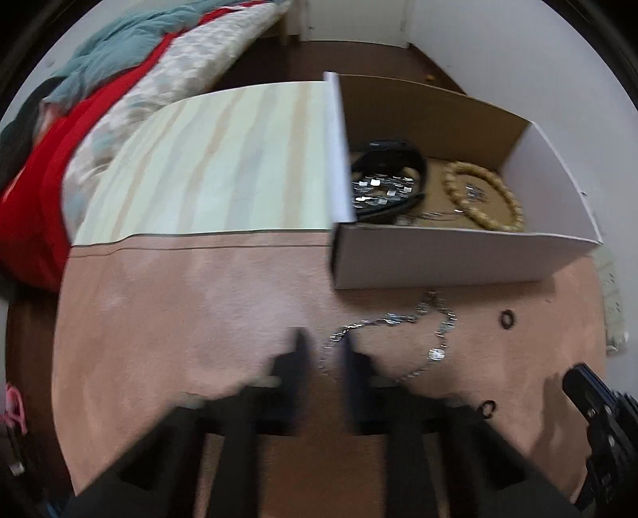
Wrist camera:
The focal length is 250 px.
Q1. Estimate how far from the lens point (430, 143) is. Tell me briefly.
A1. Approximately 162 mm.

Q2. Estimate how far from the lens point (261, 305) is. Tell me briefly.
A2. Approximately 134 mm.

Q3. Estimate how far from the lens point (416, 388) is. Tell me briefly.
A3. Approximately 116 mm.

Q4. Estimate how far from the lens point (399, 289) is. Tell me briefly.
A4. Approximately 137 mm.

Q5. Estimate how far from the lens point (408, 320) is. Tell me briefly.
A5. Approximately 130 mm.

Q6. Estimate how far from the lens point (197, 392) is. Tell me briefly.
A6. Approximately 114 mm.

